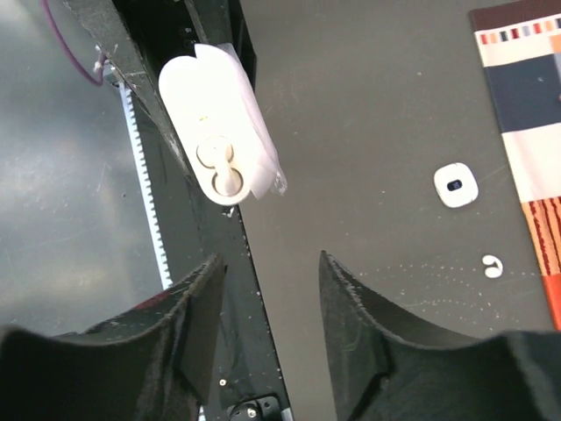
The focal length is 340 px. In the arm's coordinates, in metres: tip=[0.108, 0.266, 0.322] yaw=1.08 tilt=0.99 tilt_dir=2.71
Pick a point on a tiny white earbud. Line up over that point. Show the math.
Tiny white earbud: pixel (492, 266)
Going straight down, the gripper lands at: (295, 256)
Offset right in the picture ≈ 0.249 m
Offset up in the picture ≈ -0.011 m
Picture right, in the arm's axes = (cos(yaw), sin(yaw)) = (cos(1.08), sin(1.08)) = (0.471, 0.882)
Picture up, in the arm's axes = (-sin(yaw), cos(yaw)) = (-0.882, 0.471)
Move = offset right × picture right + offset up × picture up = 0.249 × (0.471, 0.882) + (-0.011) × (-0.882, 0.471) = (0.127, 0.214) m
Goal = tip + move = (0.108, 0.266) + (0.127, 0.214) = (0.235, 0.480) m
Length of the move = √(0.127² + 0.214²) = 0.249 m
Lined up to begin with (within 0.02 m)? 0.249 ≥ 0.02, so no
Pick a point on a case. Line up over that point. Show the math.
Case: pixel (210, 115)
Going straight down, the gripper lands at: (295, 256)
Offset right in the picture ≈ -0.026 m
Offset up in the picture ≈ 0.061 m
Picture right, in the arm's axes = (cos(yaw), sin(yaw)) = (cos(1.08), sin(1.08)) = (0.471, 0.882)
Picture up, in the arm's axes = (-sin(yaw), cos(yaw)) = (-0.882, 0.471)
Move = offset right × picture right + offset up × picture up = -0.026 × (0.471, 0.882) + 0.061 × (-0.882, 0.471) = (-0.066, 0.006) m
Goal = tip + move = (0.108, 0.266) + (-0.066, 0.006) = (0.042, 0.272) m
Length of the move = √((-0.066)² + 0.006²) = 0.066 m
Lined up to begin with (within 0.02 m)? 0.066 ≥ 0.02, so no
